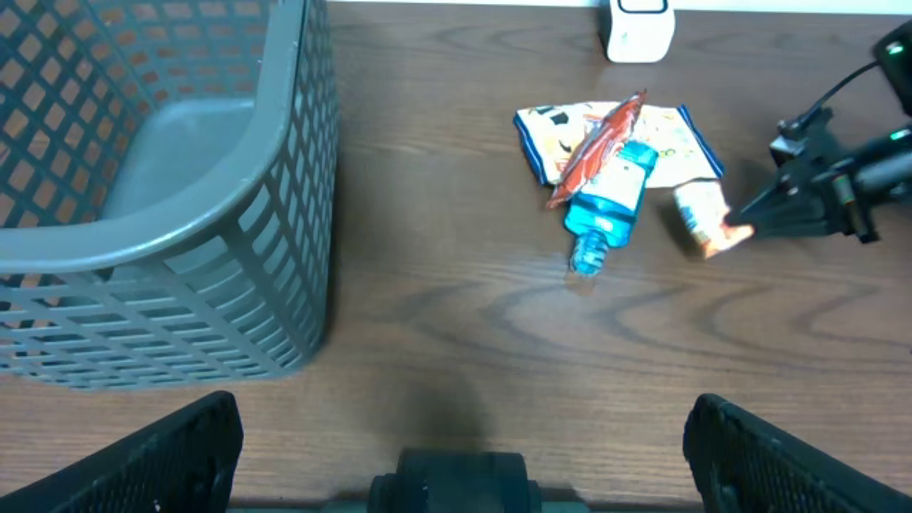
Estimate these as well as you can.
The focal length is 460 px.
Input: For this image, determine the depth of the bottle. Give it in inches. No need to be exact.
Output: Approx. 19 in
